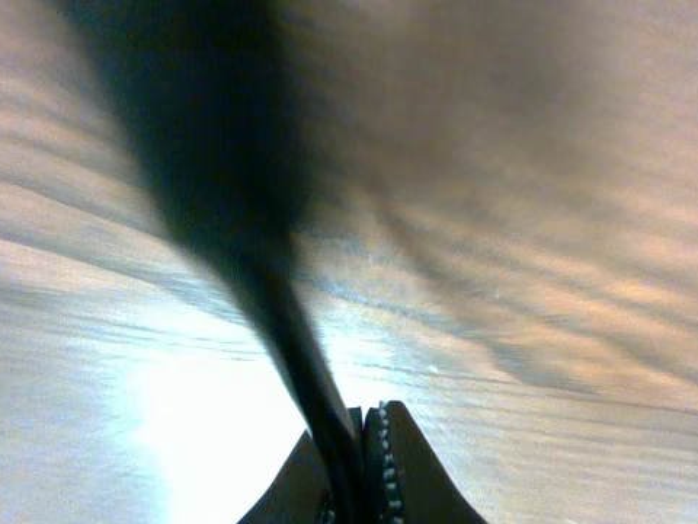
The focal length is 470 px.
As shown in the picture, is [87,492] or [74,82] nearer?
[74,82]

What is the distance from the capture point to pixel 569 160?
15.1 centimetres

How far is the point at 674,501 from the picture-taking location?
17.6 cm

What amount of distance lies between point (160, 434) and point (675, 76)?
0.207m

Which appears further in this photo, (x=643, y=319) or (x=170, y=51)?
(x=643, y=319)

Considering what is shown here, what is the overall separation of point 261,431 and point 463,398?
7.1 centimetres

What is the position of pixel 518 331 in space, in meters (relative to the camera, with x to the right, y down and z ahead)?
(0.058, 0.024, 0.161)

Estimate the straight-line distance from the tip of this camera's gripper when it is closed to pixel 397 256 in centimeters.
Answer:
7.0

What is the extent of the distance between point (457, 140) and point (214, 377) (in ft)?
0.364

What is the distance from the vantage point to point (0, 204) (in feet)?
0.480

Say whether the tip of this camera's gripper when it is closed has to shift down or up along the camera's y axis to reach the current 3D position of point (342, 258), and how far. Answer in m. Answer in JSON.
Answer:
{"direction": "up", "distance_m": 0.035}

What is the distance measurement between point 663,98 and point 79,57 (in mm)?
181

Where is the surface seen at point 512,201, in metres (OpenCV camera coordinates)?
(0.053, -0.020, 0.152)

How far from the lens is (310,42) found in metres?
0.142

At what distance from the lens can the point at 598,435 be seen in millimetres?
169

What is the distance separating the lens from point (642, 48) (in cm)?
14.5

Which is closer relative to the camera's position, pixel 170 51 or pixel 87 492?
pixel 170 51

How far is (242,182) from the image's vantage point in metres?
0.148

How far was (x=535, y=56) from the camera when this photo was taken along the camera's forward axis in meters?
0.145

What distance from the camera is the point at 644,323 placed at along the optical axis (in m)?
0.162

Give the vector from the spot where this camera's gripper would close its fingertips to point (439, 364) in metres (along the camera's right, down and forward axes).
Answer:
(0.029, 0.001, 0.066)

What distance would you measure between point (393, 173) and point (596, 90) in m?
0.070

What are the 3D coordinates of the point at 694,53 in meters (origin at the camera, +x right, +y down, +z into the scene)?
(0.110, -0.067, 0.146)

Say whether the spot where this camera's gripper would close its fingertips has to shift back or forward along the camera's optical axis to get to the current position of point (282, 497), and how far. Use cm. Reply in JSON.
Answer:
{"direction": "back", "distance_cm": 3.5}

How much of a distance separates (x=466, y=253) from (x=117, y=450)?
0.445 ft
